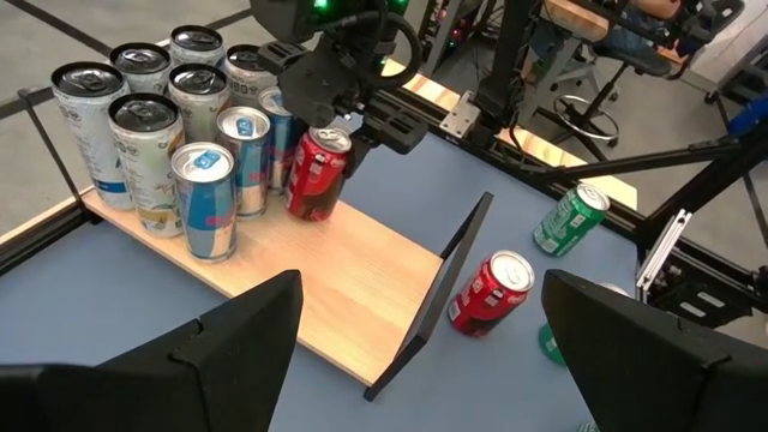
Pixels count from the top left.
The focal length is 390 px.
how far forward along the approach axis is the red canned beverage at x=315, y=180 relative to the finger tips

32.5 cm

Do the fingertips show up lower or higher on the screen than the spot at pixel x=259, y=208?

lower

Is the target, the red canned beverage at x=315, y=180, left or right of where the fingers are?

left

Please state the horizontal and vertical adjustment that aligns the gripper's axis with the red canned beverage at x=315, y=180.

left by 9.2 cm and down by 5.2 cm

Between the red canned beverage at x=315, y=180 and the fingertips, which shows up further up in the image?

the red canned beverage at x=315, y=180

